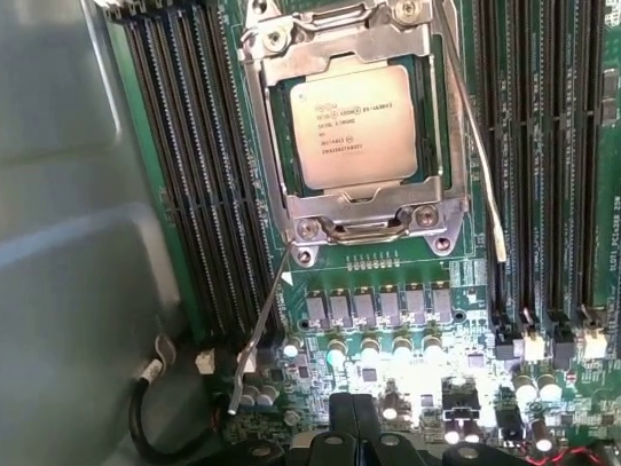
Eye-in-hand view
(1) Regarding the picture, is the green board seen at x=406, y=286 down or up from the cpu cover seen at x=366, y=198?
Solution: down
(2) Which direction in the image, down or up, should the seated cpu be moved toward the cpu cover seen at x=366, y=198?
Solution: down
(3) Does the seated cpu have a width larger than 10 centimetres?
Solution: no
(4) For the green board seen at x=406, y=286 to end up horizontally centred in the image, which way sideways does it need to move?
Solution: left
